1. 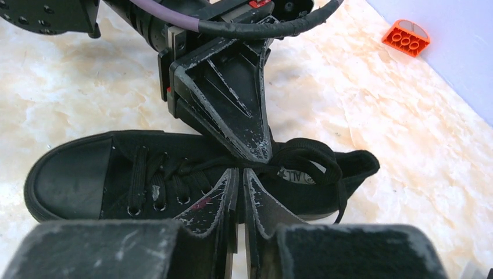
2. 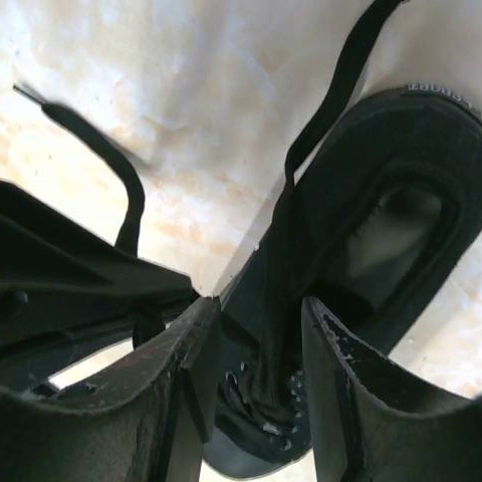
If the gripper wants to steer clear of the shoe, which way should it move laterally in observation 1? right
